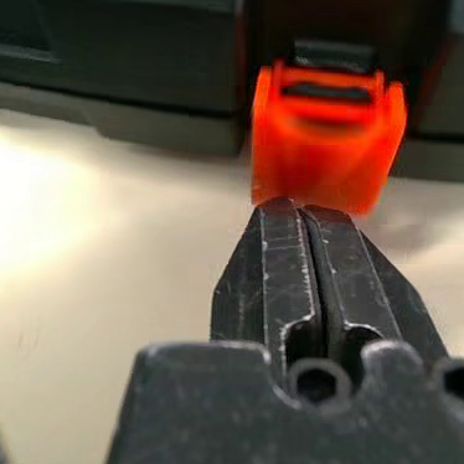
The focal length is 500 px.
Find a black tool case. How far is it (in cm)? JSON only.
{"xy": [132, 21], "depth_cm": 8.8}
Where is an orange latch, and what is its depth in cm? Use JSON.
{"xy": [326, 135], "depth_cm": 9.4}
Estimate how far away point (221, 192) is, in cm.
13.2
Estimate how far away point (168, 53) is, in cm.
9.4
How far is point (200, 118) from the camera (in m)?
0.110
